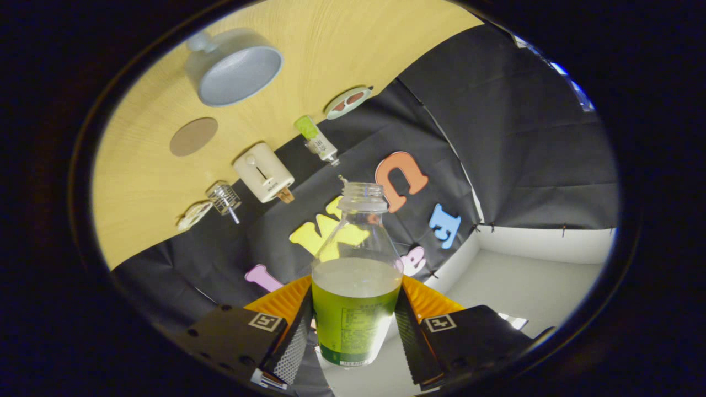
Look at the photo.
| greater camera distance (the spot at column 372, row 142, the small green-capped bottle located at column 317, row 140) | The spot at column 372, row 142 |
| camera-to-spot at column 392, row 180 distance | 91.9 cm |
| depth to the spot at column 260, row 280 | 75.6 cm |
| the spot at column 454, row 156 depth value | 103.0 cm |
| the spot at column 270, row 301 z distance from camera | 8.4 cm |
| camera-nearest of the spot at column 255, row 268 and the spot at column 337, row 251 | The spot at column 337, row 251 |
